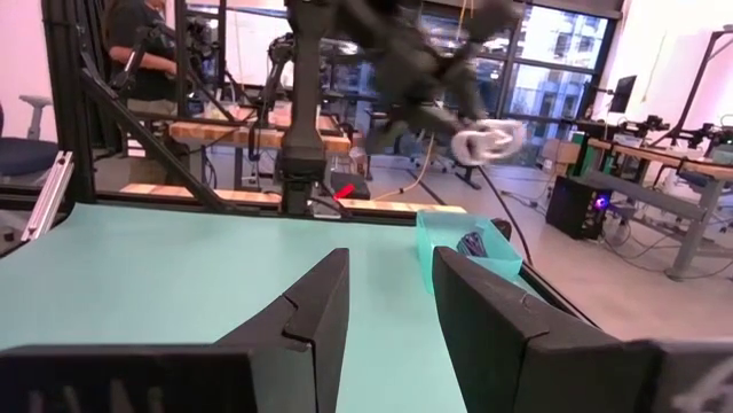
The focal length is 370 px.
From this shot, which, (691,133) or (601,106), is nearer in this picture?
(691,133)

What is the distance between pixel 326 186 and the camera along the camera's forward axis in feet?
2.34

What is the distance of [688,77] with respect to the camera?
133.01 inches

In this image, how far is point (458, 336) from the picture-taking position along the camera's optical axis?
8.7 centimetres

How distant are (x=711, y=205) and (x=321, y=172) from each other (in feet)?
9.81

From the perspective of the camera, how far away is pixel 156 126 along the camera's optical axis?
1618 mm

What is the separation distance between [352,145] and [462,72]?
1376mm

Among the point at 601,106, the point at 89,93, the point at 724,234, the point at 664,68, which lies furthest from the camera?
the point at 601,106

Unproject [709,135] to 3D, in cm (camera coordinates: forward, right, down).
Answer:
(311.7, 292.9, -56.5)

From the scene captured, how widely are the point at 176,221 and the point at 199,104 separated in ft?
4.67

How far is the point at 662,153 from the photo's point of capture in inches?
107.33

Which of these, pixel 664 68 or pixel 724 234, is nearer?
pixel 724 234

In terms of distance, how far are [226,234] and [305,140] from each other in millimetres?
205

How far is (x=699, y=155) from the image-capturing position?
2.78m

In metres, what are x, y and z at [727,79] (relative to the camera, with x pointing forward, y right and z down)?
(3.110, 3.070, -1.035)

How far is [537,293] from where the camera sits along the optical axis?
0.53 metres

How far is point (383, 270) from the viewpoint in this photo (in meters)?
0.54

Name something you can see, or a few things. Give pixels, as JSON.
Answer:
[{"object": "dark cable", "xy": [474, 243]}]
